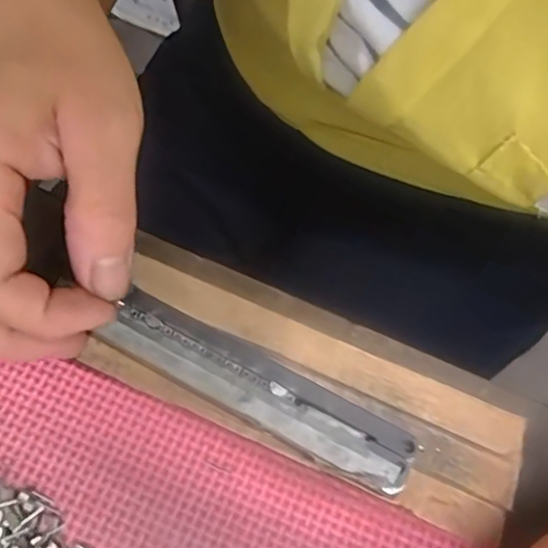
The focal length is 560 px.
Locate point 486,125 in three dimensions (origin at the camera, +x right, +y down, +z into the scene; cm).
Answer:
(8.1, -5.6, 21.3)

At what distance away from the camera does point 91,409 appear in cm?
20.7

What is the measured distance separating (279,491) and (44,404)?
0.300ft

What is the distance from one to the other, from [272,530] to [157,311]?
0.087 meters

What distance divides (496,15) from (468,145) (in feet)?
0.151

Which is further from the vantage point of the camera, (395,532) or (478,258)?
(478,258)

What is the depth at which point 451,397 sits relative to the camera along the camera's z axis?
8.85 inches

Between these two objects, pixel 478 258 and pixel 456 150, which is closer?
pixel 456 150

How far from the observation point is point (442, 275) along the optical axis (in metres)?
0.396

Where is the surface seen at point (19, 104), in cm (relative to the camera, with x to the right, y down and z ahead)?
(-7.4, -4.9, 16.3)

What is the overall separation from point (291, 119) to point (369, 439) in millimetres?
220

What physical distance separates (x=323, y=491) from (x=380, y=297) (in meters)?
0.223

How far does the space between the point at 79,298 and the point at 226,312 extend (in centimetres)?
7.2

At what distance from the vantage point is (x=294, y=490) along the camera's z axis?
0.201 metres

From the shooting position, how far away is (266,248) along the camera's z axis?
0.424 m

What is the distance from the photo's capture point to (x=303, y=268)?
42.2 cm

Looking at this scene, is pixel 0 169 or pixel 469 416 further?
pixel 469 416

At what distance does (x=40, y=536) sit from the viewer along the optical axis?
18.9cm

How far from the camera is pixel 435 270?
399 millimetres

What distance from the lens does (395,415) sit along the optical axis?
0.222m

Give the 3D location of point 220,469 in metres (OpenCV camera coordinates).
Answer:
(-0.019, 0.070, 0.202)

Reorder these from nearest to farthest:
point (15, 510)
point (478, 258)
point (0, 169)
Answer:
point (0, 169) < point (15, 510) < point (478, 258)

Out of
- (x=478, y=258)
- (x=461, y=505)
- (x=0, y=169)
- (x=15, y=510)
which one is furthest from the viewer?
(x=478, y=258)
